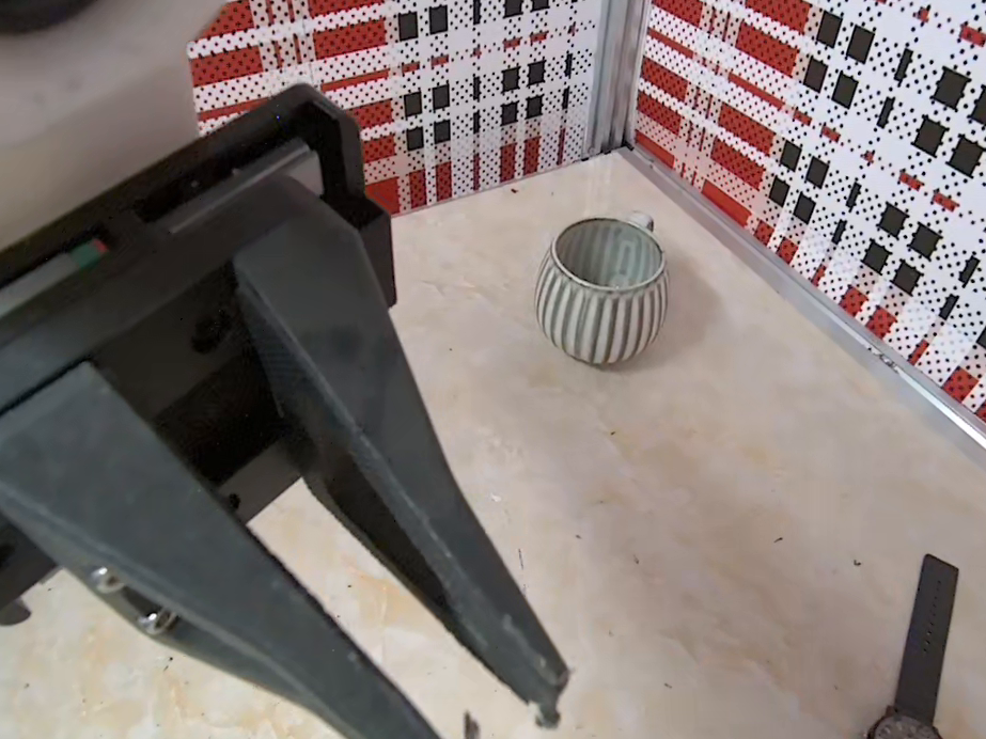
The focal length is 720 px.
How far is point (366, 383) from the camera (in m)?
0.117
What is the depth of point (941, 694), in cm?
40.6
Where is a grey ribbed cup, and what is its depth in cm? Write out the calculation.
Location: (620, 297)
Edge pixels: (598, 218), (604, 364)
Size in pixels = sqrt((604 - 598)**2 + (364 - 218)**2) = 146 px
Actual size ~ 11.0 cm
Depth = focal length * actual size / size in pixels = 720 * 11.0 / 146 = 54.2 cm
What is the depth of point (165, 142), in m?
0.126
